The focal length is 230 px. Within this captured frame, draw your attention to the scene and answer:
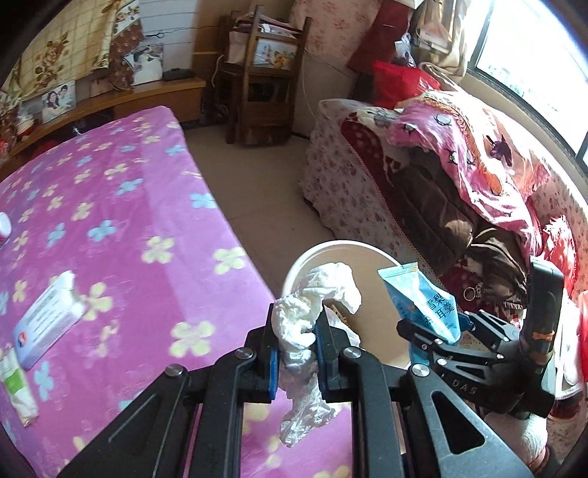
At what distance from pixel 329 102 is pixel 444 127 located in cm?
42.7

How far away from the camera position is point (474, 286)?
42.0cm

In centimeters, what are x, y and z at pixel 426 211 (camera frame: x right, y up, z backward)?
(32.3, 9.9, -47.3)

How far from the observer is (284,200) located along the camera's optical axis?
1.003 metres

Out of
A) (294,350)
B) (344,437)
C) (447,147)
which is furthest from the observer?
(447,147)

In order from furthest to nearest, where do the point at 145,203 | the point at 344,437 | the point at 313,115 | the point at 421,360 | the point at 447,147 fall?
1. the point at 313,115
2. the point at 447,147
3. the point at 145,203
4. the point at 421,360
5. the point at 344,437

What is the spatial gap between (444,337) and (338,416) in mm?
118

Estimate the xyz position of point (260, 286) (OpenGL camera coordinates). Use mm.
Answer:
(-33, -33, -220)

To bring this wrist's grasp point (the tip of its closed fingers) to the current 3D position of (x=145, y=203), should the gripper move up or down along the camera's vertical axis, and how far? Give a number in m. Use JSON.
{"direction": "up", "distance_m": 0.099}

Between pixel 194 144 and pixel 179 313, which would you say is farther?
pixel 194 144

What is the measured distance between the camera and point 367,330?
50.2 cm

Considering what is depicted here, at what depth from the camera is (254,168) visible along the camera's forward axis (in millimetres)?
1130

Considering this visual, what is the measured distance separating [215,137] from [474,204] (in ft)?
4.718

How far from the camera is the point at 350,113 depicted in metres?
0.589

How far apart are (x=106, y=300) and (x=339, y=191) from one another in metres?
0.757

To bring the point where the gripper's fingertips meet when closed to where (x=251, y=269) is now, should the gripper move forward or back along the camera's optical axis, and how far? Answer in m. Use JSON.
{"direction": "forward", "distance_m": 0.099}

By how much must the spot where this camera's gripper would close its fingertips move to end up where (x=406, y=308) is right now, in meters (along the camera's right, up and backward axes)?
(0.105, -0.017, -0.056)

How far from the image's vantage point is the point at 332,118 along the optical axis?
660 millimetres

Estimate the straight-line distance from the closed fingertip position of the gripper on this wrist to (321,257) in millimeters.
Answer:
266

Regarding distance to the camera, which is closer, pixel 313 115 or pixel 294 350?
pixel 294 350

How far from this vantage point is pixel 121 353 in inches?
5.46

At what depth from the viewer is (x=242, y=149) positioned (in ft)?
4.060

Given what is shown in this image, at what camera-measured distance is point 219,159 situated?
112.2 cm

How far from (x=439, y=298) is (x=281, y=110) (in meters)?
1.348

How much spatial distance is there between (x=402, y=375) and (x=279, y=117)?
56.28 inches

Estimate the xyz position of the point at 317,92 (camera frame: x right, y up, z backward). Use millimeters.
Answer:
(156, 1046, -1204)
